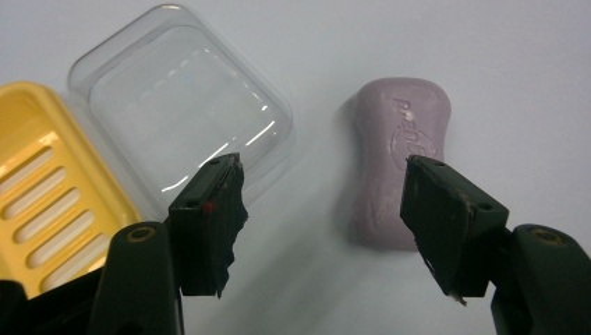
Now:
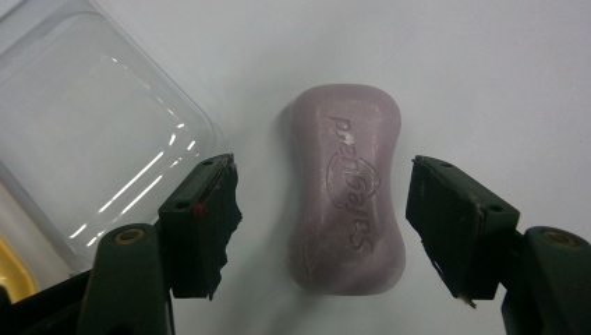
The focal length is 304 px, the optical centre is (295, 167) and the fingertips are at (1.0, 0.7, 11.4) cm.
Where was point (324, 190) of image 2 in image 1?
[389, 156]
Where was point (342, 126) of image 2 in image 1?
[403, 105]
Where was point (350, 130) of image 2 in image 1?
[410, 109]
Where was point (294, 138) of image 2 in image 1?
[359, 119]
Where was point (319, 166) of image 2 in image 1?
[384, 137]
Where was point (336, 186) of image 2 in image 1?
[400, 153]
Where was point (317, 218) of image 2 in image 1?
[383, 179]
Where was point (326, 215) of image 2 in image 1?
[391, 176]
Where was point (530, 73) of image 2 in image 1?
[564, 77]
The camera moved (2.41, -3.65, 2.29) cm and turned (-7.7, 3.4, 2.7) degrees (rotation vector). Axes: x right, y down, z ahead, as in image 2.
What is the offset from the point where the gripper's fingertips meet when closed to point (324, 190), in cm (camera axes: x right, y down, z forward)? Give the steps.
Same point in image 1: (389, 156)
Lens distortion: small
Without the rotation = (389, 156) rotated by (7.7, -3.4, -2.7) degrees = (369, 111)
Parallax in y = 111 - 190 = -79 px
Pixels from centre = 111 - 167 = -56 px
Depth = (focal length * move down - pixels from centre * move ahead) / parallax = (304 * (-3.65) - (-56) * 2.29) / (-79) = (-1109.6 - (-128.24)) / (-79) = -981.36 / (-79) = 12.4 cm
Right of the camera = (x - centre x) * depth / focal length = (324 - 295) * 12.4 / 304 = 1.2 cm
Down from the camera = (y - centre y) * depth / focal length = (190 - 167) * 12.4 / 304 = 0.9 cm
Offset = (right, down, depth) - fingertips = (1.2, 0.9, 12.4) - (1.0, 0.7, 11.4) = (0.2, 0.2, 1.0) cm
If I closed now, would that point be between the fingertips? maybe
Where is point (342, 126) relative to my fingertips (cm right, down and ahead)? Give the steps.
Same point in image 1: (403, 105)
Lens distortion: small
Without the rotation = (403, 105) rotated by (7.7, -3.4, -2.7) degrees = (383, 58)
Parallax in y = 58 - 126 = -68 px
Pixels from centre = 58 - 167 = -109 px
Depth = (focal length * move down - pixels from centre * move ahead) / parallax = (304 * (-3.65) - (-109) * 2.29) / (-68) = (-1109.6 - (-249.61)) / (-68) = -859.99 / (-68) = 12.6 cm
Right of the camera = (x - centre x) * depth / focal length = (342 - 295) * 12.6 / 304 = 1.9 cm
Down from the camera = (y - centre y) * depth / focal length = (126 - 167) * 12.6 / 304 = -1.7 cm
Offset = (right, down, depth) - fingertips = (1.9, -1.7, 12.6) - (1.0, 0.7, 11.4) = (0.9, -2.4, 1.2) cm
If I closed now, would that point be between the fingertips? no
